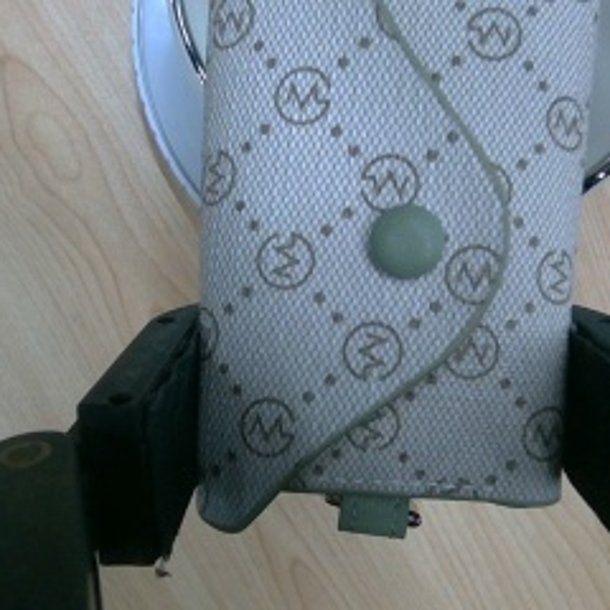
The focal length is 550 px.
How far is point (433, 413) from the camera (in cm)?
8.2
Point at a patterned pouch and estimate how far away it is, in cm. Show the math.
Position in the image: (392, 240)
Opposite edges: (205, 262), (571, 268)
Span in the image = √((571 − 205)² + (268 − 262)²) = 366 px
Real span ≈ 5.4 cm
Distance from the camera = focal length × real span / span in the image = 550 × 5.4 / 366 = 8.1 cm
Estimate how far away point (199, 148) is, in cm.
19.0
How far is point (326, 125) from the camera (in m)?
0.078
